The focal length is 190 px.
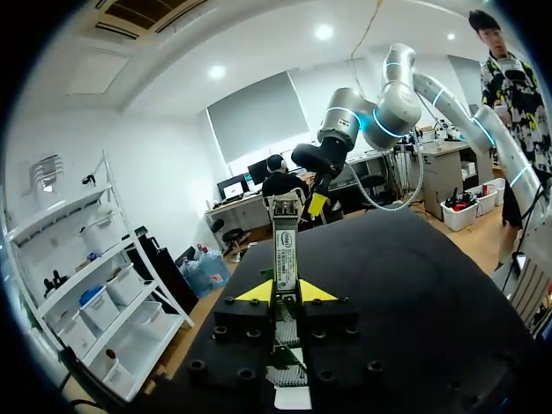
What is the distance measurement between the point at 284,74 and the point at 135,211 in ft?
9.74

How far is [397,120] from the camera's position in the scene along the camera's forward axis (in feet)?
0.97

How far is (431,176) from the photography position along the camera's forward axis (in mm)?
1399

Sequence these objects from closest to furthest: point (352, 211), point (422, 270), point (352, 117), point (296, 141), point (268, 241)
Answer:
1. point (422, 270)
2. point (352, 117)
3. point (268, 241)
4. point (352, 211)
5. point (296, 141)

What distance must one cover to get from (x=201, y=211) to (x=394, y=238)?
2.77 m

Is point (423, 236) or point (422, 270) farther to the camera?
point (423, 236)

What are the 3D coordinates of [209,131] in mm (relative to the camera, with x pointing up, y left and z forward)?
(1430, 1273, 3162)

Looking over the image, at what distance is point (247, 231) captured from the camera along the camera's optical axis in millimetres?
3469

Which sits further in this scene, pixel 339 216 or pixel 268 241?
pixel 339 216

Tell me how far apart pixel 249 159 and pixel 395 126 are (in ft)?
9.88

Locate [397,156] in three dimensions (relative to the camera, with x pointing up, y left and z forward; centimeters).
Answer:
(73.4, -170.2, 215.0)

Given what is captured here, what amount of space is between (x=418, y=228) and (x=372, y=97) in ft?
9.66

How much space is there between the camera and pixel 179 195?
7.878 feet

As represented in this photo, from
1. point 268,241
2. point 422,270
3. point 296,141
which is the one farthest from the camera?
point 296,141

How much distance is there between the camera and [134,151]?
174.9cm

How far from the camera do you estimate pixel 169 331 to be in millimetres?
1125

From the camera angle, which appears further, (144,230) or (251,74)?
(251,74)

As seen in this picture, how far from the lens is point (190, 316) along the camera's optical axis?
4.966ft

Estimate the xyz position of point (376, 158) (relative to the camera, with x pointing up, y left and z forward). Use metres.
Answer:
(0.744, -1.484, 2.417)

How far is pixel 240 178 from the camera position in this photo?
3.14 metres

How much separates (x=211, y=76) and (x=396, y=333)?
2.81 m

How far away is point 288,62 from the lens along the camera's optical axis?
2184 mm

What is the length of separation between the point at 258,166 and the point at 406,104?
109.16 inches
